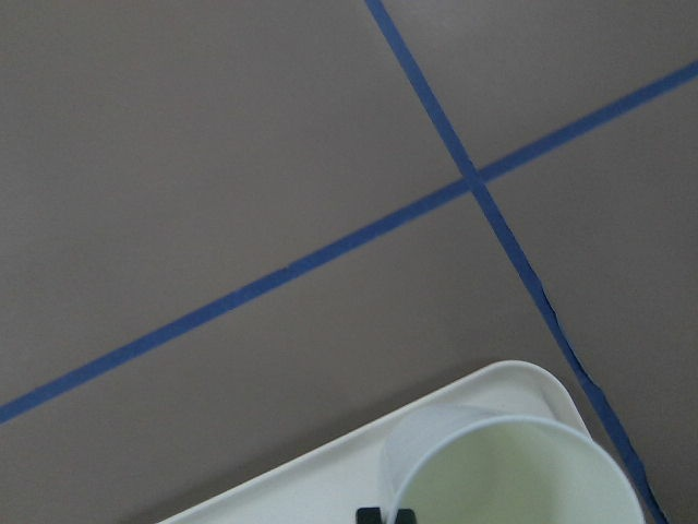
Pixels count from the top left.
Range to pixel 597,401? -> Close to 30.1 cm.
does pixel 146,229 sit further than 70 cm away from the lens
Yes or no? -> no
Pixel 266,276 is how far from the camera? -> It's roughly 31.8 cm from the lens.
If you measured straight from pixel 365,382 to pixel 597,401 with a ruler, what would you get? -> 13.8 cm or so.
Guess how far pixel 365,382 is from the lens. -> 30.6 cm or so.
distance camera pixel 515,348 -> Somewhere near 30.7 cm.
distance from camera to pixel 488,293? -> It's roughly 31.3 cm from the lens.
Between pixel 146,229 and pixel 269,501, how far is it? -> Around 18.3 cm, point to point.
